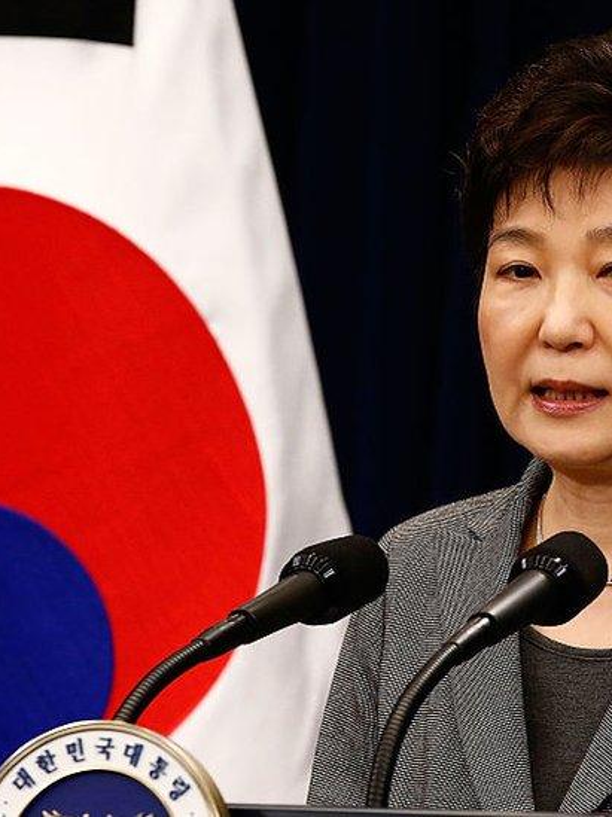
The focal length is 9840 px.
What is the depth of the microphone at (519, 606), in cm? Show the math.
Opposite edges: (366, 795), (606, 558)
Actual size across the line of sight ~ 17.2 cm
Size in the image = sqrt((606 - 366)**2 + (795 - 558)**2) = 337 px
Depth = focal length * actual size / size in the image = 9840 * 17.2 / 337 = 502.2 cm
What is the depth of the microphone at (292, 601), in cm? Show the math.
Opposite edges: (116, 710), (388, 571)
Actual size across the line of sight ~ 15.6 cm
Size in the image = sqrt((388 - 116)**2 + (710 - 571)**2) = 305 px
Depth = focal length * actual size / size in the image = 9840 * 15.6 / 305 = 503.3 cm
